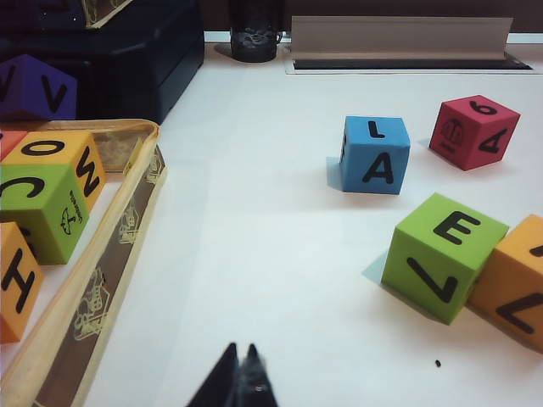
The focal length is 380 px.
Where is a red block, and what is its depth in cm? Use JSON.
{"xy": [473, 131], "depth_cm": 35.4}
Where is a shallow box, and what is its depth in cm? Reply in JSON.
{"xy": [110, 254], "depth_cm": 24.3}
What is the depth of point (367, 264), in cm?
27.7
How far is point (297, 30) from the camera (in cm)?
64.2
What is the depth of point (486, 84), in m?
0.552
